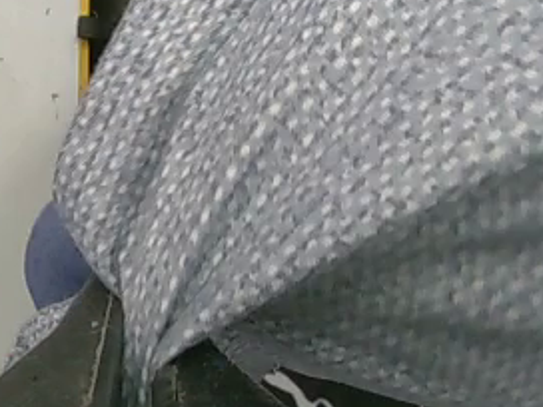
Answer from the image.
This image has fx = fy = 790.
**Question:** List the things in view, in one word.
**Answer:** Cloth

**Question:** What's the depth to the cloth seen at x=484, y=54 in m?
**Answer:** 0.093 meters

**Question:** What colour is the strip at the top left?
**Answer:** Yellow

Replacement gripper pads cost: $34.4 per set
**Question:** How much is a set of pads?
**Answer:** $34.4 per set

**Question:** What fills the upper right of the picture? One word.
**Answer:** Fabric

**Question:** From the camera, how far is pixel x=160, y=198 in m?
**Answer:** 0.108 meters

